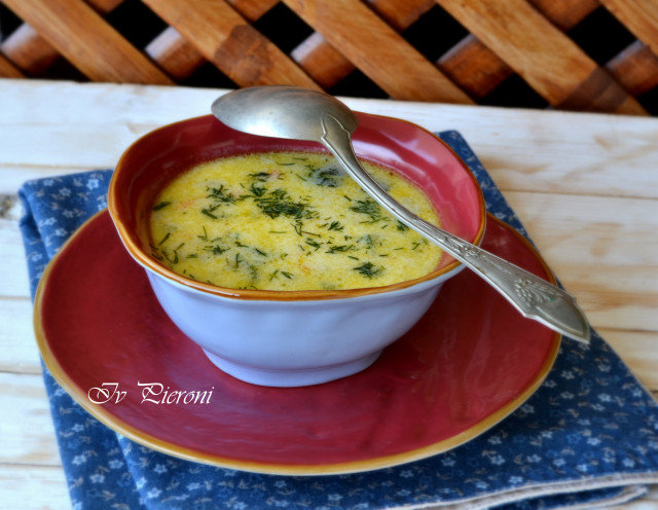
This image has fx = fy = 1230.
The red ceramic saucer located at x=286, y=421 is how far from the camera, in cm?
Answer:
46.4 centimeters
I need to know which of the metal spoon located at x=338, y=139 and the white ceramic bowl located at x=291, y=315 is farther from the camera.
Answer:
the metal spoon
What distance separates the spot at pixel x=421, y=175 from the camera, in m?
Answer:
0.549 meters
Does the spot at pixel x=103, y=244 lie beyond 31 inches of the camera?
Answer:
no
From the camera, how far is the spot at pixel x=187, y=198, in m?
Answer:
0.531 meters
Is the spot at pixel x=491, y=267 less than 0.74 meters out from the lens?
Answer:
yes
